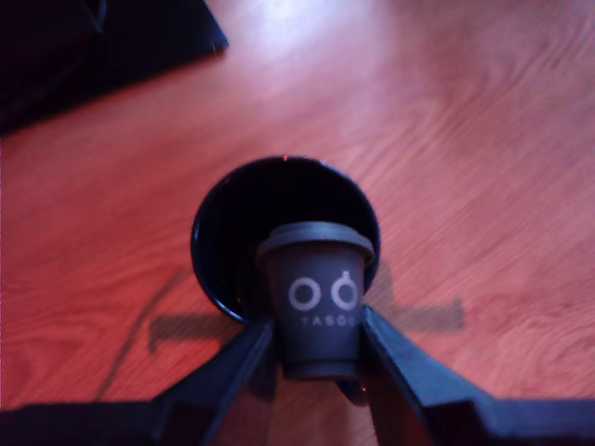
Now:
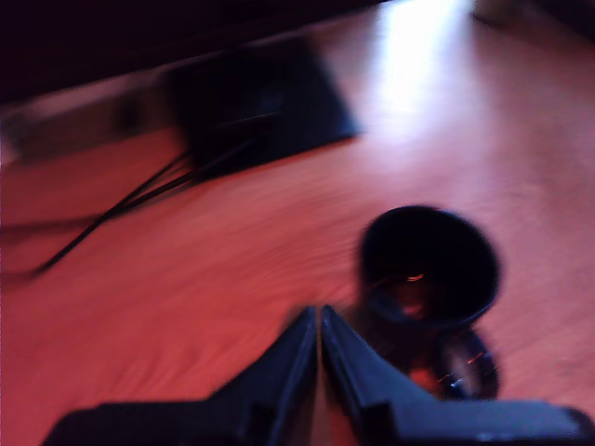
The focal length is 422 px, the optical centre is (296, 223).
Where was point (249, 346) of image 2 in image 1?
[98, 348]
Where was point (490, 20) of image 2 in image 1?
out of view
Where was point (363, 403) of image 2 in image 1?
on the gripper
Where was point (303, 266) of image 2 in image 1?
[162, 234]
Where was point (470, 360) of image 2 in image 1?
hidden
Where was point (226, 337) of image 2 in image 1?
[67, 342]
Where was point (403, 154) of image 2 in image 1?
[281, 71]
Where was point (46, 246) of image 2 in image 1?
out of view
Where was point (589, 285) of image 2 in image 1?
[493, 216]
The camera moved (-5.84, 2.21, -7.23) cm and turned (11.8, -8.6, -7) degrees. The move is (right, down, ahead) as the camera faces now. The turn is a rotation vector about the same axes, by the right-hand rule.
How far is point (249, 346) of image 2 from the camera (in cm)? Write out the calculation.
Same point in image 1: (98, 348)
Lens distortion: small
Corrected for the turn = (98, 348) rotated by (-11.8, 8.6, 7) degrees = (140, 416)
Disparity in x = 140 - 249 = -109 px
Pixels from centre = 140 - 296 = -156 px
Depth = (focal length * move right - pixels from centre * move ahead) / disparity = (422 * (-5.84) - (-156) * (-7.23)) / (-109) = (-2464.48 - 1127.88) / (-109) = -3592.36 / (-109) = 33.0 cm
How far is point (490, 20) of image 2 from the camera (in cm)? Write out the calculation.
Same point in image 1: out of view, so can't triangulate
Depth: about 54.8 cm
